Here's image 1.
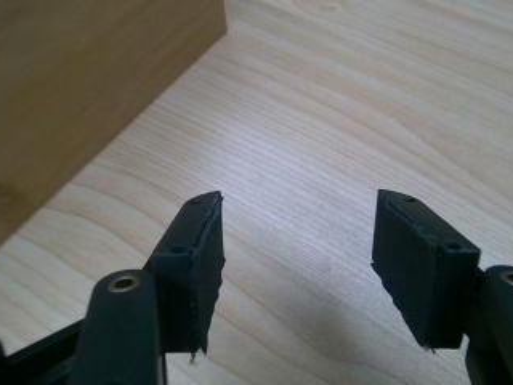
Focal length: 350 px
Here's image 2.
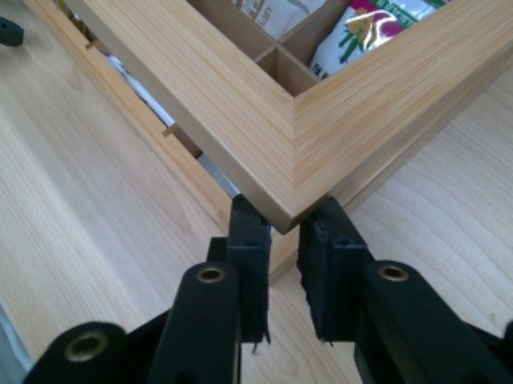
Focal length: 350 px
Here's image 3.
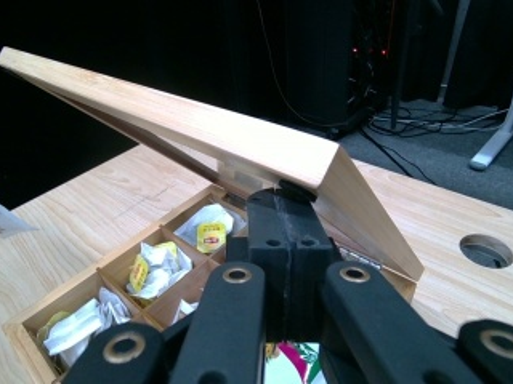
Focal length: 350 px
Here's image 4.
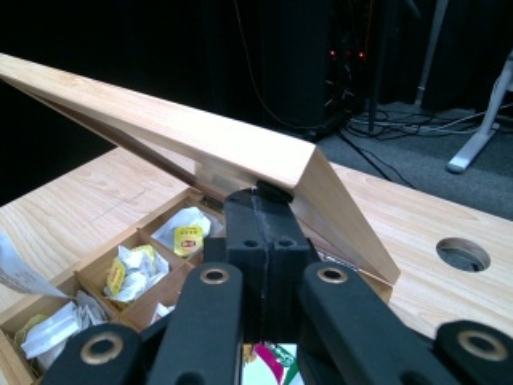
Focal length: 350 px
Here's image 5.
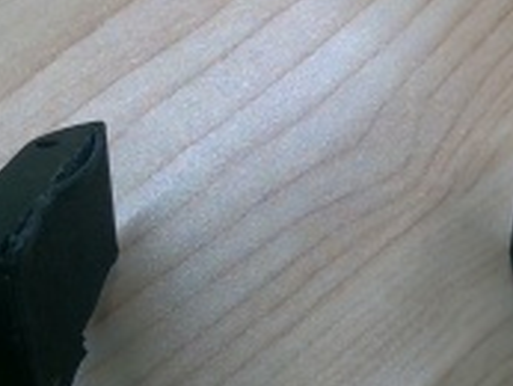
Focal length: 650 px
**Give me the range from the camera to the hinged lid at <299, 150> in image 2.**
85mm

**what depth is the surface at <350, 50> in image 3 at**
1612mm

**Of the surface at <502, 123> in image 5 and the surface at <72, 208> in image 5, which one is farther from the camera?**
The surface at <502, 123> in image 5

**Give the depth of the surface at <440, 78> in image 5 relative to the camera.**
118mm

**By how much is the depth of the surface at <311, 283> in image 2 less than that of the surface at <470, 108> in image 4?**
2019mm

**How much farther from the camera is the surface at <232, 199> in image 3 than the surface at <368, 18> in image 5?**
246mm

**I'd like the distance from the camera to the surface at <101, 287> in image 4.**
312mm

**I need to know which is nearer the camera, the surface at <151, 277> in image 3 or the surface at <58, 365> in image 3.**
The surface at <58, 365> in image 3

